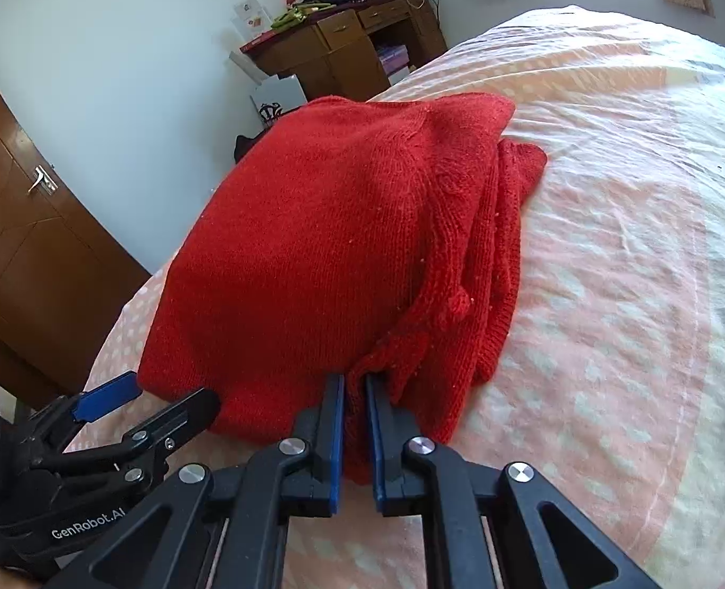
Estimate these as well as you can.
Query: Does point (x=300, y=121) lie beyond 100 mm of the camera?
Result: yes
Query: What margin of depth does point (x=268, y=190) have over point (x=470, y=362) (millimeters)? Just the number.
Result: 52
Query: How far does point (x=177, y=193) lie from the point of view of this shot (millimeters)? Just the number.
Result: 1364
Query: Nearer to camera: point (x=362, y=49), or point (x=112, y=436)?
Result: point (x=112, y=436)
Query: Is point (x=347, y=379) less than 240 mm out from the lens?
Result: yes
Query: Distance from point (x=300, y=121) to point (x=470, y=362) (millimeters)? Just the number.
Result: 186
Query: Estimate the real-world distance between point (x=112, y=436) and point (x=268, y=190). (Unit: millimeters) Just the number.
Result: 187
